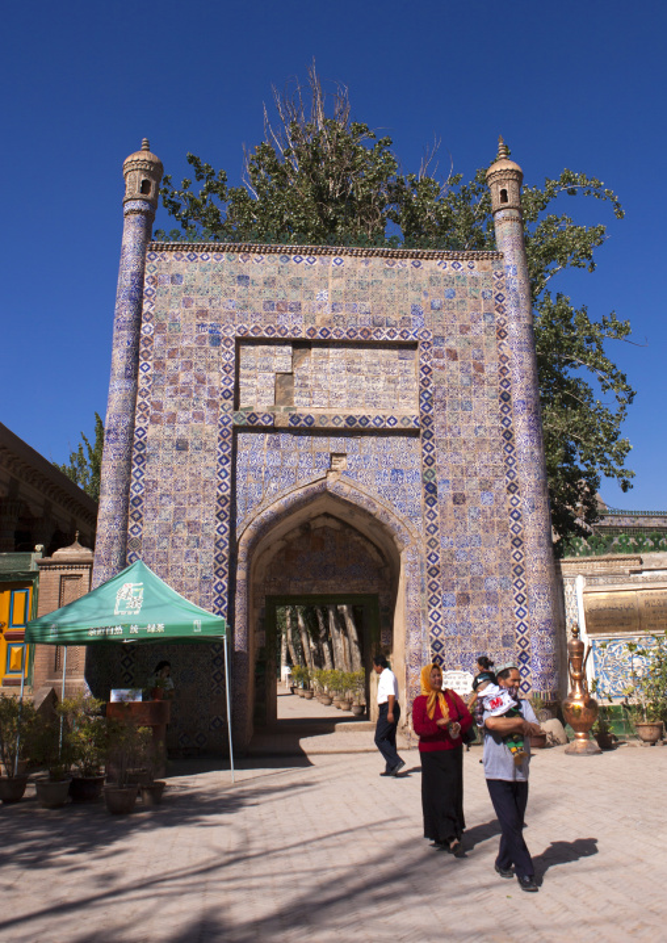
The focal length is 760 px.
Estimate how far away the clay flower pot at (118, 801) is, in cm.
669.9
